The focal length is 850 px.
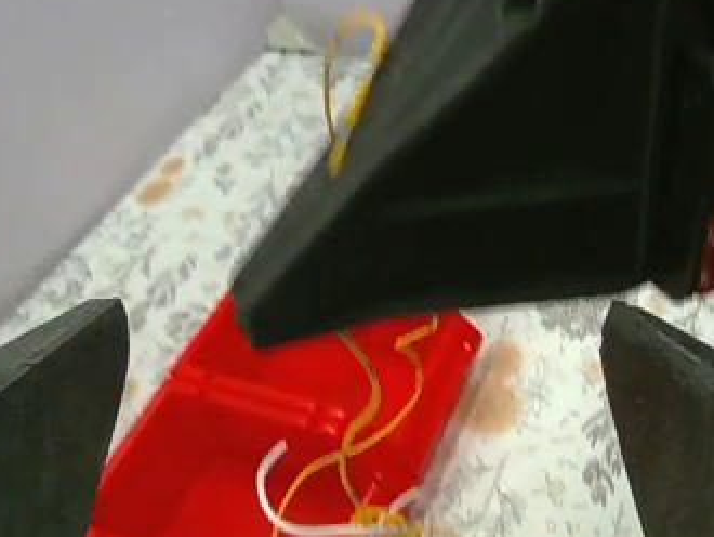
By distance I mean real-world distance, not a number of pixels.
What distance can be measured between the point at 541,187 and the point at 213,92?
87.5 cm

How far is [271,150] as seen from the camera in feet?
2.90

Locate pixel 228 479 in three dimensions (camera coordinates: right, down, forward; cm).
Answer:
(-9.1, 14.8, 60.9)

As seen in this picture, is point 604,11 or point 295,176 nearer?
point 604,11

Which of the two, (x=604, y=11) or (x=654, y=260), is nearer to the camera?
(x=604, y=11)

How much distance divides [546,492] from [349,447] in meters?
0.13

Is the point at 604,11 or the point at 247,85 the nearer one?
the point at 604,11

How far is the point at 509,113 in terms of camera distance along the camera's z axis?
15.0 centimetres

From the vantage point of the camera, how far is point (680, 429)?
0.11 m

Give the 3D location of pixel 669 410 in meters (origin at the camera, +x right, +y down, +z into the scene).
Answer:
(0.043, 0.019, 0.117)

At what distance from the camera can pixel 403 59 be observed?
159mm

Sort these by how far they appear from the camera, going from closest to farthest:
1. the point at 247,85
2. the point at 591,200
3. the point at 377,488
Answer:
1. the point at 591,200
2. the point at 377,488
3. the point at 247,85

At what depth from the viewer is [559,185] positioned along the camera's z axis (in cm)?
16.1

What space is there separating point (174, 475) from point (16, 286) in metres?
0.33

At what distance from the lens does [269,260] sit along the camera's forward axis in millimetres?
164

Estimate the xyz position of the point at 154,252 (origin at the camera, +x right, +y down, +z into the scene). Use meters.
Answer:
(-0.192, -0.016, 0.813)

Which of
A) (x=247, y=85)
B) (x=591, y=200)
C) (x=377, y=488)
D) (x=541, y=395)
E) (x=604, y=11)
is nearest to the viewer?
(x=604, y=11)

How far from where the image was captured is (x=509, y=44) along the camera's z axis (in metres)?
0.14

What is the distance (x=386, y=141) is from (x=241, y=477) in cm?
49.3

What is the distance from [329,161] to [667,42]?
64 millimetres

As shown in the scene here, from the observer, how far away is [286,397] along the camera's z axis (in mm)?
544

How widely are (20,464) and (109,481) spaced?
0.47 metres

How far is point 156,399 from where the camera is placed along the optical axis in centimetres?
57.5
